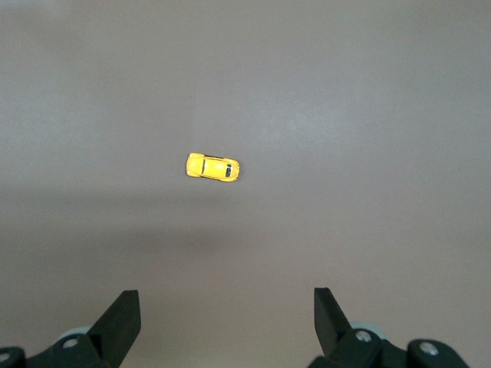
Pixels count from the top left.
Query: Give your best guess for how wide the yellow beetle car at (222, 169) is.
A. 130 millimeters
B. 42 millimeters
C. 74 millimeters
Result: B
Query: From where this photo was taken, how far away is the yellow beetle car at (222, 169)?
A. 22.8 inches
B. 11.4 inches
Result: A
